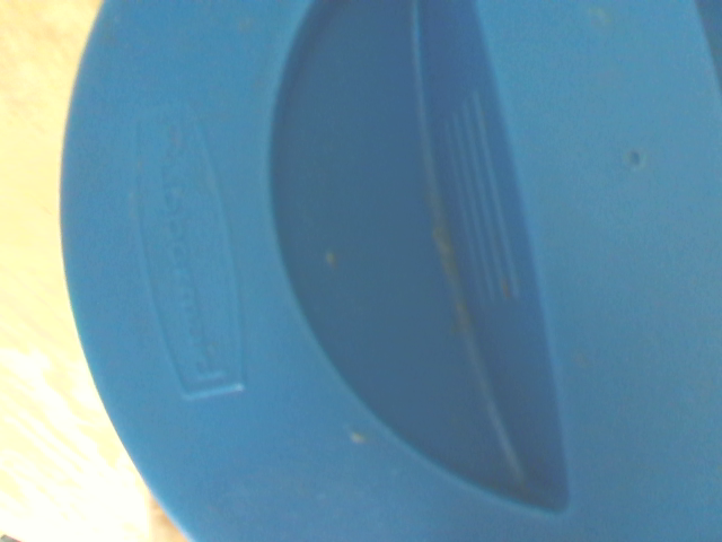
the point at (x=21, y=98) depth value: 294 millimetres
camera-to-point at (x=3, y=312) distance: 363 millimetres
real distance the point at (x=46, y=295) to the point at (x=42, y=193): 65 millimetres
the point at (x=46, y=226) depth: 339 millimetres
